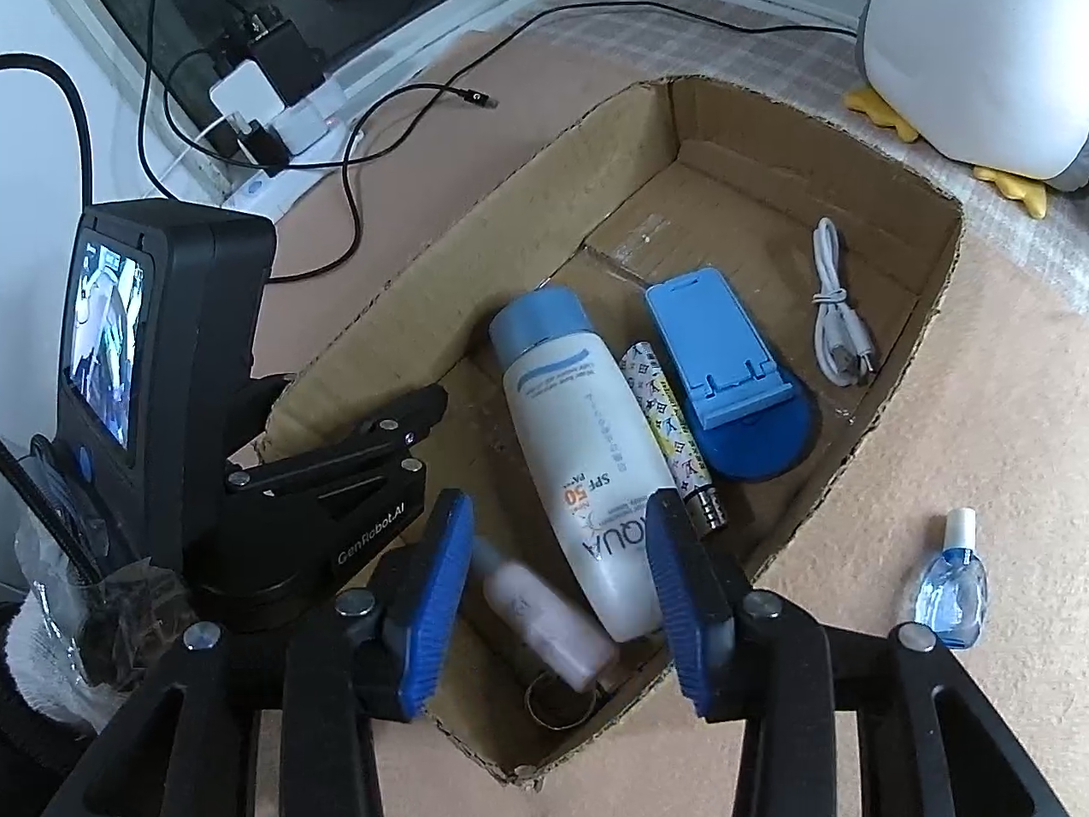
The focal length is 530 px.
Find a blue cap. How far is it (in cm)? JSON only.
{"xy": [543, 315], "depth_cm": 21.8}
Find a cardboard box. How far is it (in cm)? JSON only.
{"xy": [680, 175], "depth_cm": 27.2}
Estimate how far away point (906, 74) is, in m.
0.226
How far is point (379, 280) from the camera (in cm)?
29.9
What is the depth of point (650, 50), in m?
0.358
